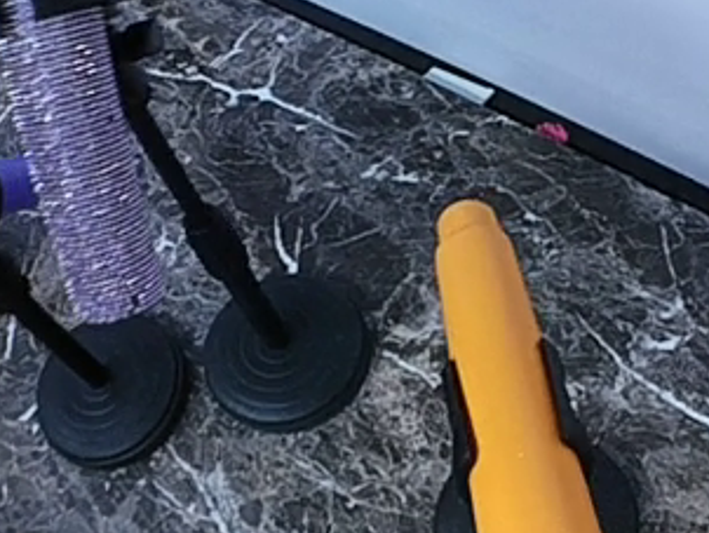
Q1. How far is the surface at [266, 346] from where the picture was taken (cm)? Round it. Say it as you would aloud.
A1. Fifty centimetres.

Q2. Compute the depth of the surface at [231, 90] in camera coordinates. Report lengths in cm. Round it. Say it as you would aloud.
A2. Sixty-seven centimetres.

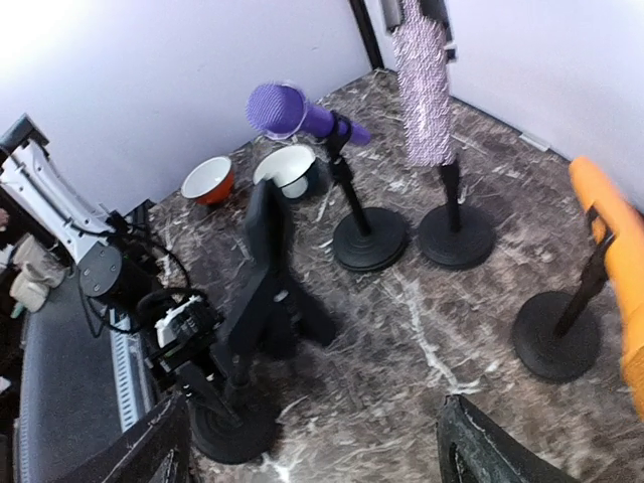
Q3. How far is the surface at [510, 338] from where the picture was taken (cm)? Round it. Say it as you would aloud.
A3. Thirty-four centimetres.

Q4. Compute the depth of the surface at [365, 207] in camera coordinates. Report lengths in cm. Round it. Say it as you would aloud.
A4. Fifty-two centimetres.

